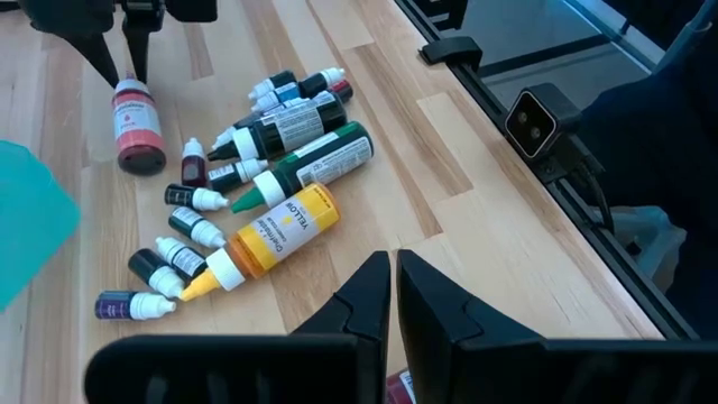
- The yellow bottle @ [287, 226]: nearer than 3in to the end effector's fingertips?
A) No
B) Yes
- A)
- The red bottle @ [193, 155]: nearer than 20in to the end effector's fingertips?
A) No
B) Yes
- B)
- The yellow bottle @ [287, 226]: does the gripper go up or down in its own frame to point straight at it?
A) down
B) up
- A)
